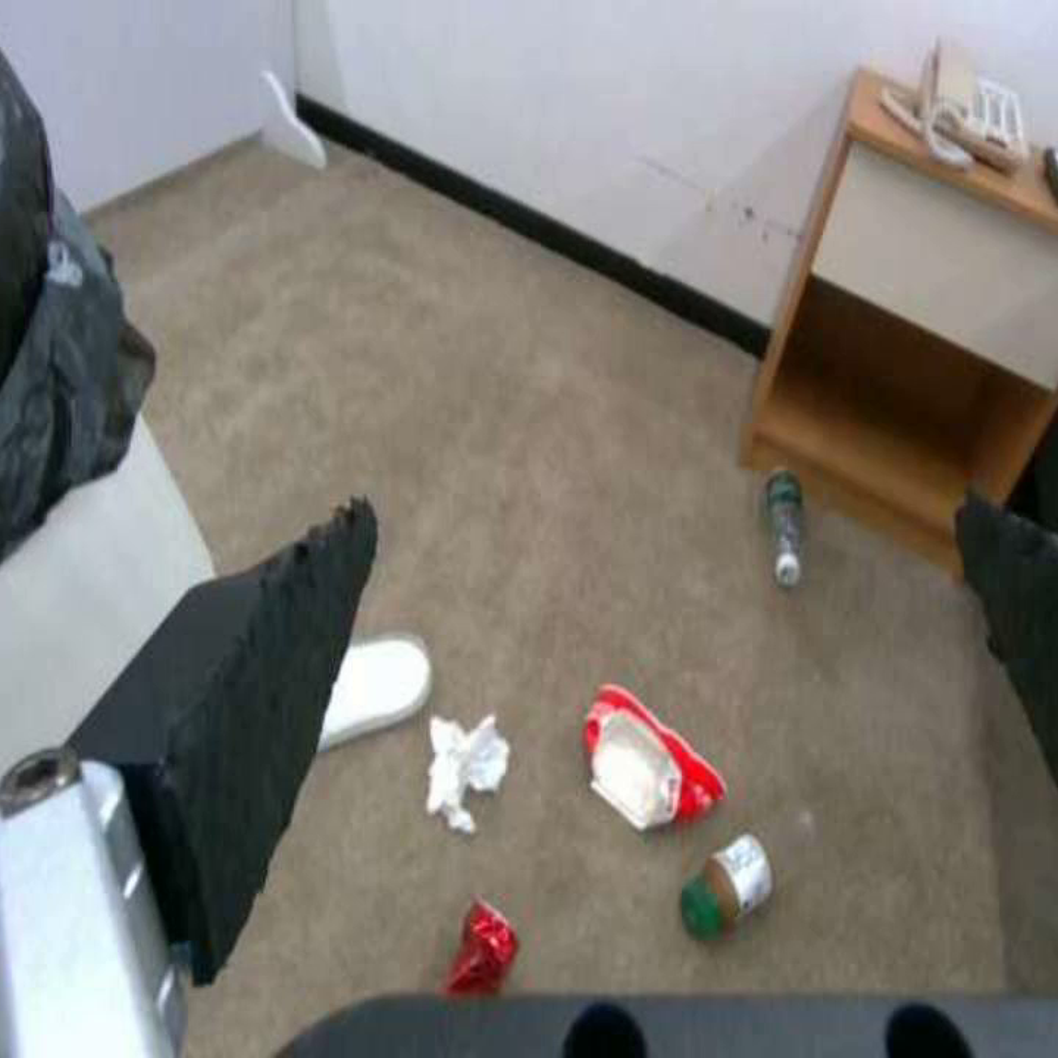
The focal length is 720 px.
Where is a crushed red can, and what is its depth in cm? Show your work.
Location: (487, 952)
Endpoints: (460, 945), (513, 961)
Size in pixels = √((513 - 460)² + (961 - 945)²) = 55 px
Real size ≈ 5.0 cm
Depth = focal length · real size / size in pixels = 720 · 5.0 / 55 = 65.5 cm
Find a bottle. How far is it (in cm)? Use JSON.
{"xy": [731, 886], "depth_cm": 71.5}
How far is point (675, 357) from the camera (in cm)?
136.2
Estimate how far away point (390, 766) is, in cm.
74.7
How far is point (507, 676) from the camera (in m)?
0.850
